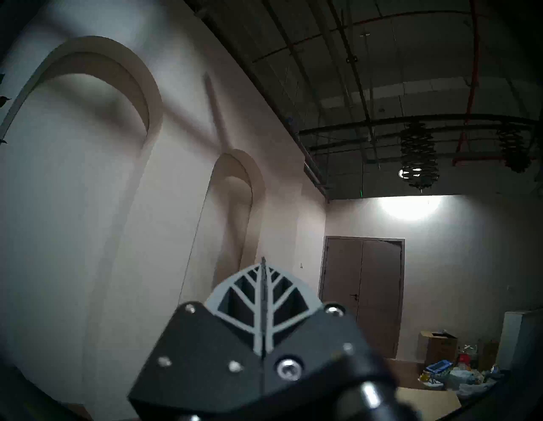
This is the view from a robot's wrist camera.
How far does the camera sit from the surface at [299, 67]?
Maybe 3500 millimetres.
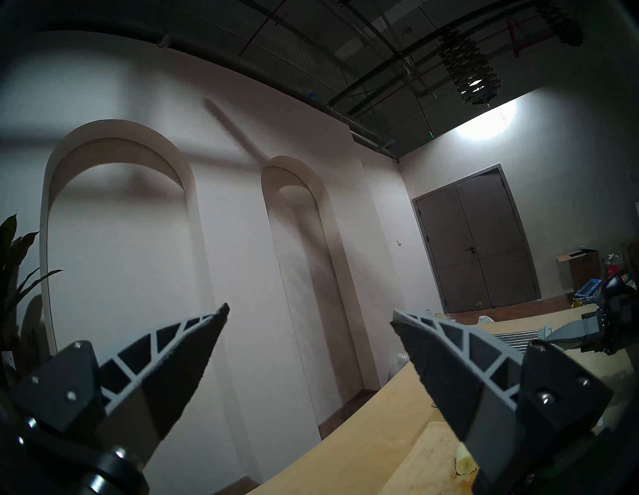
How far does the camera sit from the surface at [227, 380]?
Maybe 1279 millimetres.
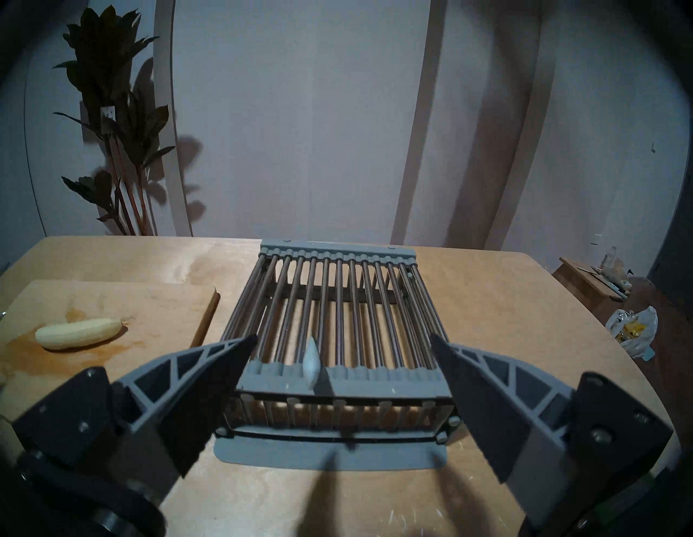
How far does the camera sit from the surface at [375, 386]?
Maybe 185 millimetres.
